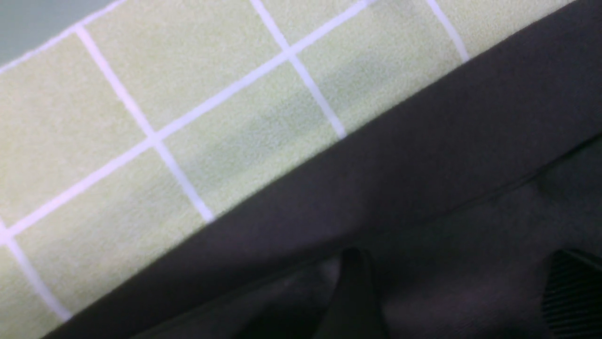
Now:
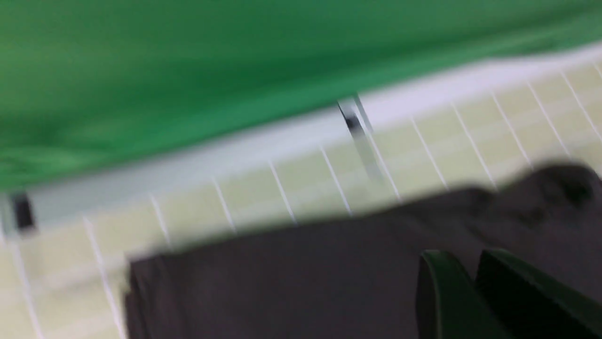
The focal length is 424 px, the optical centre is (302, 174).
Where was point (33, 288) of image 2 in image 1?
out of view
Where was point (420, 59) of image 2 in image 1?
out of view
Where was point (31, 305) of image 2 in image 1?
out of view
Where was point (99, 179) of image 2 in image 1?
out of view
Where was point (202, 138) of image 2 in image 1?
out of view
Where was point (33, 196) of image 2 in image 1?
out of view
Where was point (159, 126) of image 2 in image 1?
out of view
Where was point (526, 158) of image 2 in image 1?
out of view
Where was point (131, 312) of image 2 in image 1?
out of view
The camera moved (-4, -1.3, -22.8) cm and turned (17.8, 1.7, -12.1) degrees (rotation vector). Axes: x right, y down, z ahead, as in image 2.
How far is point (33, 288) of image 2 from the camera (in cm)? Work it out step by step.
In image 1: out of view, so can't triangulate
Depth: about 29.3 cm
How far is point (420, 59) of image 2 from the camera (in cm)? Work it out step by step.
In image 1: out of view, so can't triangulate
Depth: about 39.6 cm
